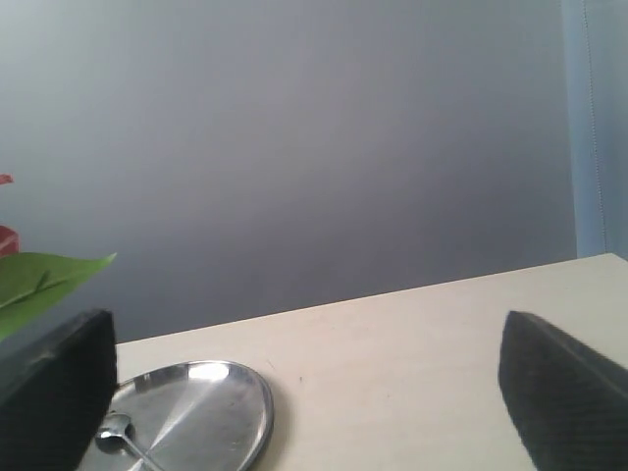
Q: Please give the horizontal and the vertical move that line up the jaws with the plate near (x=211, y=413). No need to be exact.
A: Correction is 0.10 metres to the left and 0.30 metres down.
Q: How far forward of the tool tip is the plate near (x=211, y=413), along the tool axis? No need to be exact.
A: Looks like 0.31 metres.
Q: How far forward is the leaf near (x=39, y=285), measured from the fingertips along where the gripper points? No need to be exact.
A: I'd say 0.12 metres.
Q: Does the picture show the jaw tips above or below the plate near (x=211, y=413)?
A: The jaw tips appear above the plate near (x=211, y=413) in the picture.
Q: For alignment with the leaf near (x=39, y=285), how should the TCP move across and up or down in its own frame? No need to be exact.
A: In the tool frame, pointing the fingers straight at the leaf near (x=39, y=285) calls for a shift of 0.14 metres to the left and 0.05 metres down.
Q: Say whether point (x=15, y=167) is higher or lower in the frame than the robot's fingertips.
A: Point (x=15, y=167) is higher in the frame.
